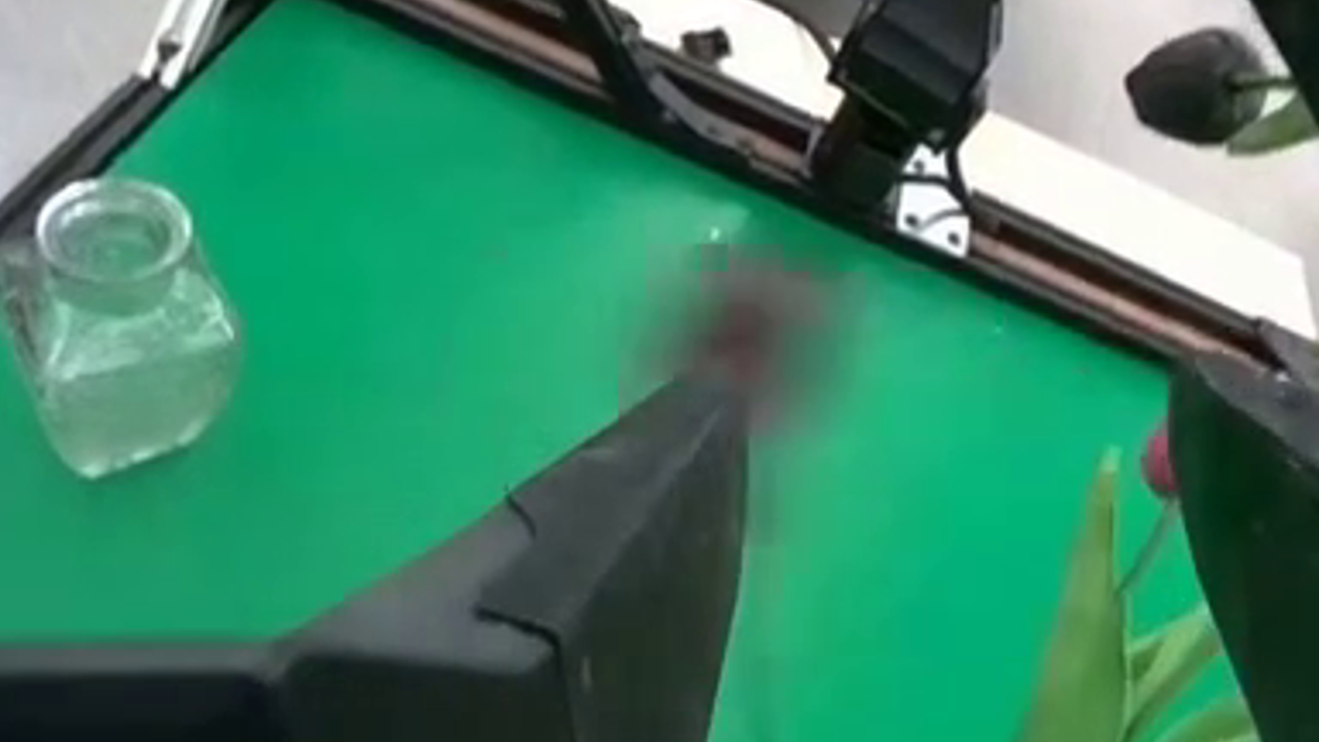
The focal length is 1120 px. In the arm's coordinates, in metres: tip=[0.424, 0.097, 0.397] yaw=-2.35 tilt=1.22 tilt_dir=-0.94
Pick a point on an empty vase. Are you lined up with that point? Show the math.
Empty vase: at (121, 314)
Where the gripper would land if it went straight down: below the picture
Error right in the picture ~ -0.157 m
Error up in the picture ~ 0.195 m
Picture right, in the arm's axes = (cos(yaw), sin(yaw)) = (cos(-2.35), sin(-2.35)) = (-0.703, -0.711)
Picture up, in the arm's axes = (-sin(yaw), cos(yaw)) = (0.711, -0.703)
Move = error right * picture right + error up * picture up = -0.157 * (-0.703, -0.711) + 0.195 * (0.711, -0.703) = (0.249, -0.025) m
Target = tip + move = (0.424, 0.097) + (0.249, -0.025) = (0.673, 0.072) m
Distance to move = sqrt(0.249**2 + (-0.025)**2) = 0.250 m
Lined up (within 0.02 m)? 0.250 >= 0.02, so no
